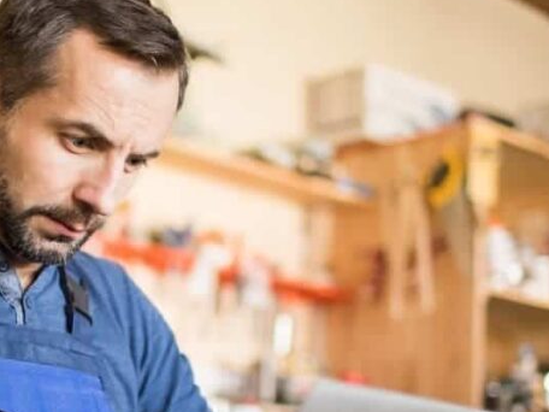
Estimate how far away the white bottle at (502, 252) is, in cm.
363.6
